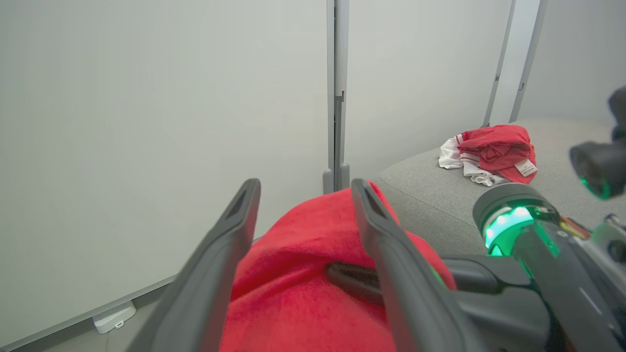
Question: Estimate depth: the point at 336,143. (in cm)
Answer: 84.3 cm.

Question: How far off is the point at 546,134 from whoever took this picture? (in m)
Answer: 0.691 m.

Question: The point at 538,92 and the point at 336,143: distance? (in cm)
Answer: 101.4 cm.

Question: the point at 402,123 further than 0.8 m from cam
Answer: Yes.

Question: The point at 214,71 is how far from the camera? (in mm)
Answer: 551 mm.

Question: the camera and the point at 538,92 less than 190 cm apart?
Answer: Yes.

